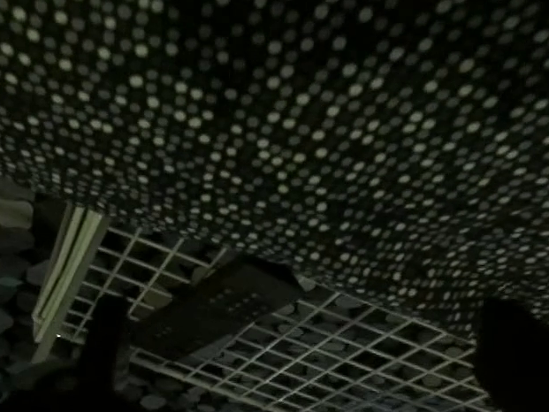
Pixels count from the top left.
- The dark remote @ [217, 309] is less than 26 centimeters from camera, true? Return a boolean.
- false
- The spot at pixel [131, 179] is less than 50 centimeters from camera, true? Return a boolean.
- true
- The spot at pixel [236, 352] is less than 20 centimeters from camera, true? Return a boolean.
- false
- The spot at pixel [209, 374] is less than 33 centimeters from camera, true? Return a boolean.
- false
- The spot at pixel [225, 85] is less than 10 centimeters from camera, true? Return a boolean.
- false
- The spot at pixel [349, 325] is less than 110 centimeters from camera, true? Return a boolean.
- true
